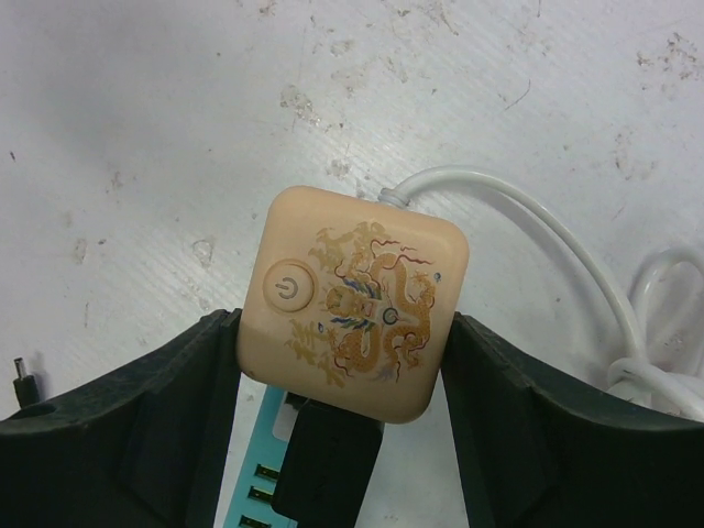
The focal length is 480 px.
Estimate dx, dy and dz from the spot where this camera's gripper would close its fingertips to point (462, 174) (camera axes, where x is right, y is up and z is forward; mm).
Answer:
(53, 58, 66)

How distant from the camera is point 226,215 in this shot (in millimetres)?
219

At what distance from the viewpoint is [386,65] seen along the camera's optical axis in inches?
8.52

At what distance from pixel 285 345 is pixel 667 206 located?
0.188 meters

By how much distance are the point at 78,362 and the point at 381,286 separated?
17.3cm

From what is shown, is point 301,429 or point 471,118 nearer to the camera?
point 301,429

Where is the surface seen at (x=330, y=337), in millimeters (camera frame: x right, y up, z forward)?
(-6, -19, 124)

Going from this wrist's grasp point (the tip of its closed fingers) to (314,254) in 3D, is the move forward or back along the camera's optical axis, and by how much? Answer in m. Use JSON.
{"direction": "back", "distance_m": 0.025}

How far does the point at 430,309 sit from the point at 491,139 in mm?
123

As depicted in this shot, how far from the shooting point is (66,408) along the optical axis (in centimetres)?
7.4

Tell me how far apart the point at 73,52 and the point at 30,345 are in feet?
0.458

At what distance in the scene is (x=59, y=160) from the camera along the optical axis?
0.222m

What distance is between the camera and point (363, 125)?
217mm

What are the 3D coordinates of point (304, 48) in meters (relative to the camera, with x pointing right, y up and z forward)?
(-0.022, 0.098, 0.217)

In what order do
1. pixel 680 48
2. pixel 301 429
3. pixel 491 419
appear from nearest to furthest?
1. pixel 491 419
2. pixel 301 429
3. pixel 680 48

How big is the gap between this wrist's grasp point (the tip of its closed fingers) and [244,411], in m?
0.099

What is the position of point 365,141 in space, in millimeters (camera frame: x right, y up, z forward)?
(6, 56, 217)

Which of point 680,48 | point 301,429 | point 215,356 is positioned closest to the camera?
point 215,356

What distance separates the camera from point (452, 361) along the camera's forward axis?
0.120 meters

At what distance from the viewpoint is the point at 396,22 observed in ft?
0.708

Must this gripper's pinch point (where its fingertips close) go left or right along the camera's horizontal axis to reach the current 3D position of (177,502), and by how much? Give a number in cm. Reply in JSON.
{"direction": "left", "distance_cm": 2.7}

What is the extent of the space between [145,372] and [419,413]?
0.223ft

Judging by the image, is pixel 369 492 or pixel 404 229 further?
pixel 369 492

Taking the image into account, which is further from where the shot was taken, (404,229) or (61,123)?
(61,123)

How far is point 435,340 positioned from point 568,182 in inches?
5.20

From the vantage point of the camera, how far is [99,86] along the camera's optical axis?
8.69 inches

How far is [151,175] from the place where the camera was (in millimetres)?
220
